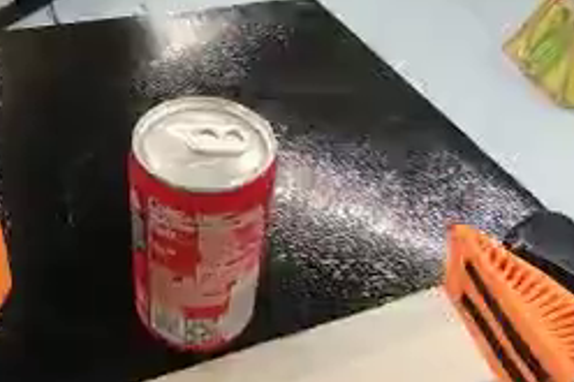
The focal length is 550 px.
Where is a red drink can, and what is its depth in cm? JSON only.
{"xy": [204, 230], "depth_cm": 19.7}
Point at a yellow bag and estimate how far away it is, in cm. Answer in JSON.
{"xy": [572, 40], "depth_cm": 187.8}
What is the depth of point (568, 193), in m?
1.576
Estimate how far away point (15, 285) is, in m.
0.279
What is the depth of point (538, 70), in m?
2.046
